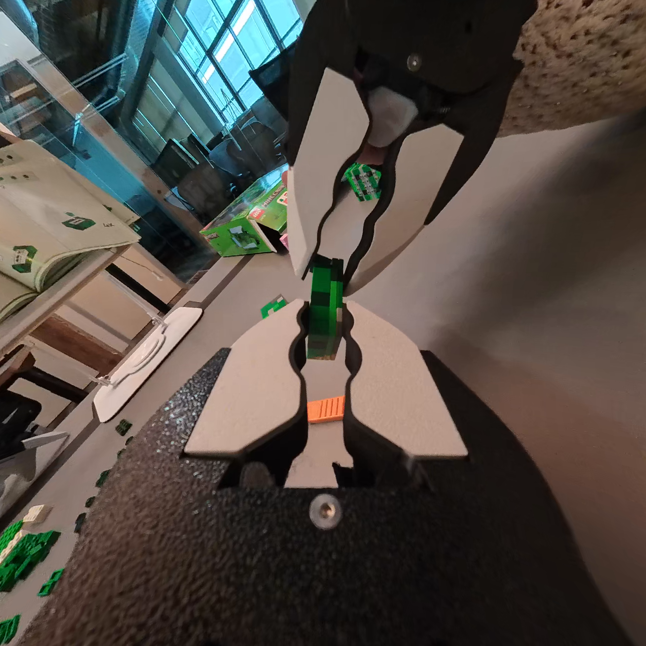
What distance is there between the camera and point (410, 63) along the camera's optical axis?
0.112 m

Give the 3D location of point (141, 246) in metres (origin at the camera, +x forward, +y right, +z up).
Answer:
(3.377, -2.262, 0.954)

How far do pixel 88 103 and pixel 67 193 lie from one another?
3691 mm

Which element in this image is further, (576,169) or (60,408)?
(60,408)

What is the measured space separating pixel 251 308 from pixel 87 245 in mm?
246

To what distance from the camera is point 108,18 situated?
147.19 inches

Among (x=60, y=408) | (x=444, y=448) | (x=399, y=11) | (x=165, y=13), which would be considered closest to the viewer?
(x=444, y=448)

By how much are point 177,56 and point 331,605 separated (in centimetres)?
681.1

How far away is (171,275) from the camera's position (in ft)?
11.667

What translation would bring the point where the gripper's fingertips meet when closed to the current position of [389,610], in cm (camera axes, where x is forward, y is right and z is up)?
(-10.5, 0.9, -5.1)

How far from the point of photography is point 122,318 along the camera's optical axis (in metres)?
3.302

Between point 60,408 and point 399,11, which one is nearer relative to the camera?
point 399,11

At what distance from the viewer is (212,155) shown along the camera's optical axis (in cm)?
347.2

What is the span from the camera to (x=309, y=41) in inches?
4.35

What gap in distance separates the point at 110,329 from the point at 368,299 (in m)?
3.900

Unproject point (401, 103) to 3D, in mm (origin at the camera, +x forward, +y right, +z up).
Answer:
(132, 38, 107)

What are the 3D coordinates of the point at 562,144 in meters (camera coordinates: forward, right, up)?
(0.246, 0.218, 0.162)

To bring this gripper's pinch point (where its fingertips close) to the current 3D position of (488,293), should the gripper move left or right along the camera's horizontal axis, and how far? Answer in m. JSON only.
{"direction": "right", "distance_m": 0.113}

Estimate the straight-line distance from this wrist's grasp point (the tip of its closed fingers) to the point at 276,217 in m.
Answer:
0.343

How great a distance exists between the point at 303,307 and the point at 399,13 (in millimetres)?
121

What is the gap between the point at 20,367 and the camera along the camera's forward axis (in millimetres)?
1348

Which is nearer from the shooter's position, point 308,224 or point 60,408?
point 308,224

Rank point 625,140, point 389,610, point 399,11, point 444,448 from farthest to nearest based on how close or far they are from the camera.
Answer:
point 625,140 > point 399,11 > point 444,448 > point 389,610

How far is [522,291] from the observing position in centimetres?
17.4

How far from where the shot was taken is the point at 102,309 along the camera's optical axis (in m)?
3.165

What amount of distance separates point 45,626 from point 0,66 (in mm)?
4410

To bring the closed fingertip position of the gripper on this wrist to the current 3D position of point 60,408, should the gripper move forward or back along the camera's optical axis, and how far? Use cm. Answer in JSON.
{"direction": "forward", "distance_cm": 284.1}
